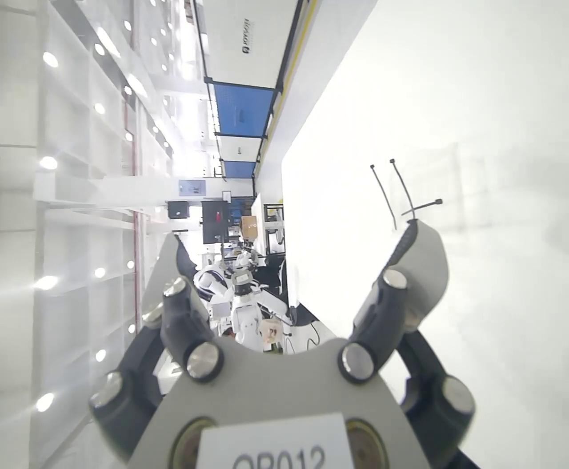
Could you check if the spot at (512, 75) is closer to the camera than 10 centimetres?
No
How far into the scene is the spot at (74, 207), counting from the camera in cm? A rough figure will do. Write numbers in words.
Four hundred fifty-five centimetres
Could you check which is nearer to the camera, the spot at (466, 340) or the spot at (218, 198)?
The spot at (466, 340)
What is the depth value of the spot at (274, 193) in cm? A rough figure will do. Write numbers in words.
Three hundred seventy-three centimetres
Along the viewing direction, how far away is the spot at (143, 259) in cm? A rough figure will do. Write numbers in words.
Six hundred sixteen centimetres
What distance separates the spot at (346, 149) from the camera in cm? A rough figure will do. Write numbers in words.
Forty centimetres
